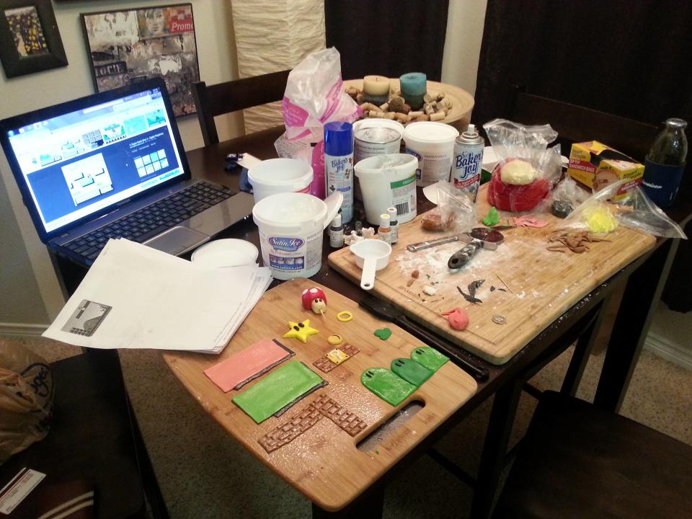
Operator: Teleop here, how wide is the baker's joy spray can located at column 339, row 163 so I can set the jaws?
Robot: 0.05 m
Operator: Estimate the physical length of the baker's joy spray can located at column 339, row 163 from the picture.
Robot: 0.19 m
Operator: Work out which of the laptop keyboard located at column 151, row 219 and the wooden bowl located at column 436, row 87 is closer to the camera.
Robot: The laptop keyboard
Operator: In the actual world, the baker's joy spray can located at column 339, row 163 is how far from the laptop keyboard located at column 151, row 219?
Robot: 0.39 m
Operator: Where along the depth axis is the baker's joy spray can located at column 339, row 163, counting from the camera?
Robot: 1.44 m
